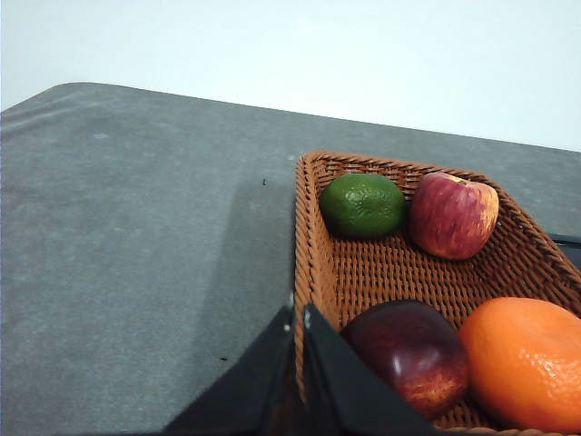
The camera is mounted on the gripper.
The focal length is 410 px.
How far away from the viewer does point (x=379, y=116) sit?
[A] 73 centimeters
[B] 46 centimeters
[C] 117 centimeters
[A] 73 centimeters
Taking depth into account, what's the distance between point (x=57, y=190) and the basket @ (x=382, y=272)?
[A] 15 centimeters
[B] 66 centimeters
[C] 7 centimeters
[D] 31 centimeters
[D] 31 centimeters
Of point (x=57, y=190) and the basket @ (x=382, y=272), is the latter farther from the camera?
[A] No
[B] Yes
[A] No
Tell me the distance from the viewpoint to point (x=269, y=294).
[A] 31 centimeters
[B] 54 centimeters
[A] 31 centimeters
